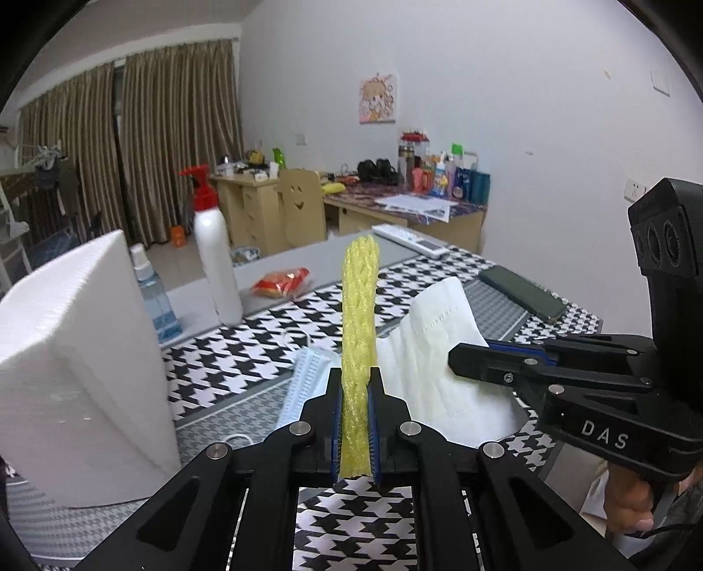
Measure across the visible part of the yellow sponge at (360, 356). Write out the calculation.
True span ≈ 1.4 cm
Opposite edges: (342, 356), (376, 357)
Apparent span = √((376 − 342)² + (357 − 356)²) = 34 px
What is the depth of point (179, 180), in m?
2.68
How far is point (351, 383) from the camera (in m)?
0.10
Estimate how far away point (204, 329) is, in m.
0.32
